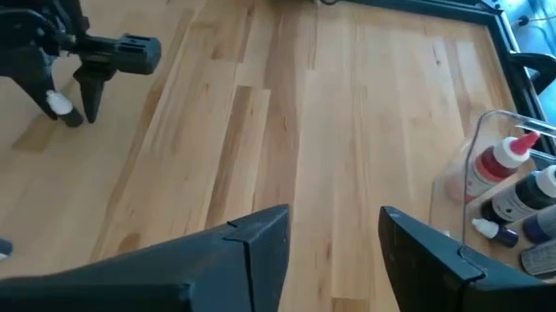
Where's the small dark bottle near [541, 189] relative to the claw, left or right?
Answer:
right
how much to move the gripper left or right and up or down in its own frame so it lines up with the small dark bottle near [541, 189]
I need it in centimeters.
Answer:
right: 20.4, then down: 6.6
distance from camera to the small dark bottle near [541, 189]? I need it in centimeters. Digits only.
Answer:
28.6
